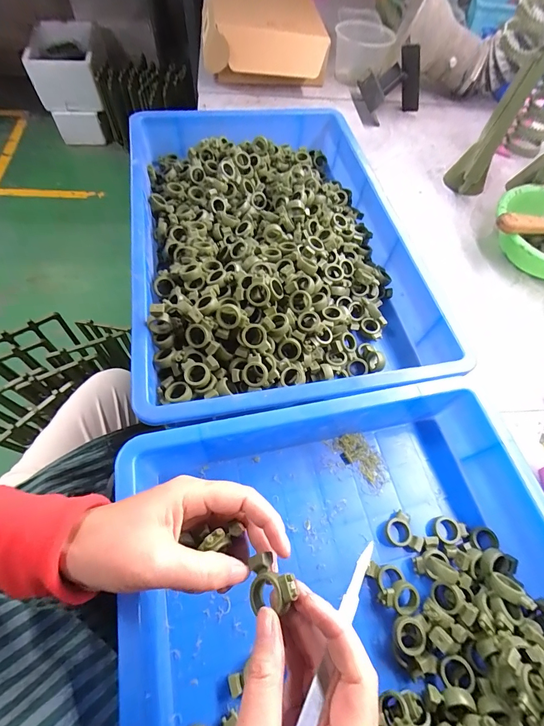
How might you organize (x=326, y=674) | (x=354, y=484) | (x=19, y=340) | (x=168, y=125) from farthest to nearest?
(x=19, y=340)
(x=168, y=125)
(x=354, y=484)
(x=326, y=674)

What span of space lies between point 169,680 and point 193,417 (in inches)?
8.51

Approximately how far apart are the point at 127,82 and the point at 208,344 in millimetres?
1742

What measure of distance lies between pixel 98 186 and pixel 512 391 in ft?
6.68

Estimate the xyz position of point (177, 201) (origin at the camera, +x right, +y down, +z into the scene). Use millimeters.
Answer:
(-148, -254, 537)

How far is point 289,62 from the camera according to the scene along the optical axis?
0.79 metres

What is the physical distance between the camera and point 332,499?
1.207ft

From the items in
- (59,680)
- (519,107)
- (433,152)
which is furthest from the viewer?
(433,152)

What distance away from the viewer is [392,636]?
0.31 metres

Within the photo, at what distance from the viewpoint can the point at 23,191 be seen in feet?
5.71

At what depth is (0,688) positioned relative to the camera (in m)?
0.22

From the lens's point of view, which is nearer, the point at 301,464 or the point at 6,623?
the point at 6,623

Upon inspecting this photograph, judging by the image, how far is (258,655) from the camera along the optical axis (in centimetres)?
19.0

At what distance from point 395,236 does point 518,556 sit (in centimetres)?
40.2

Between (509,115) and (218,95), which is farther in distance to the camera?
(218,95)

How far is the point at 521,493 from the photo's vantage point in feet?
1.08

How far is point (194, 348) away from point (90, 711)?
0.30m

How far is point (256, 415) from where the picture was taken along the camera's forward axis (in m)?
0.33

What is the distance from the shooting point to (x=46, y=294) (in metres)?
1.52

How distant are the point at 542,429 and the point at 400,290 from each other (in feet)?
0.83

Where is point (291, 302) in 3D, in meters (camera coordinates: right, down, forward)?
(0.023, -0.073, 0.410)

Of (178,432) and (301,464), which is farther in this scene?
(301,464)

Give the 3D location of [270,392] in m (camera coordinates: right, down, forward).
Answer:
(-0.002, 0.030, 0.347)
